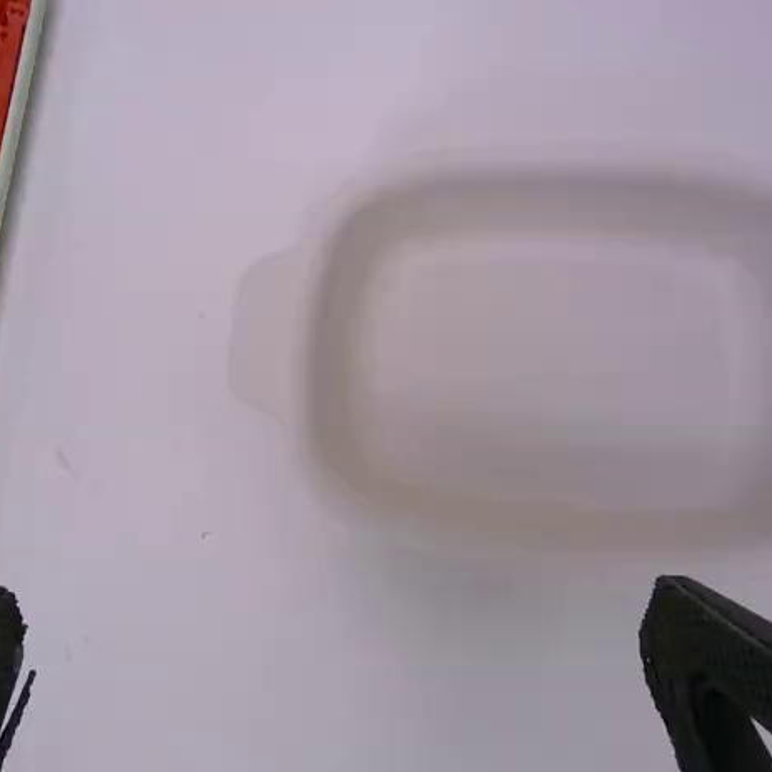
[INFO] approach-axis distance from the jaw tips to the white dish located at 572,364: 17 centimeters
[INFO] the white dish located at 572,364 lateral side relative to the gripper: right
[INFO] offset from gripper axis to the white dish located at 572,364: 10 centimeters right, then 4 centimeters down
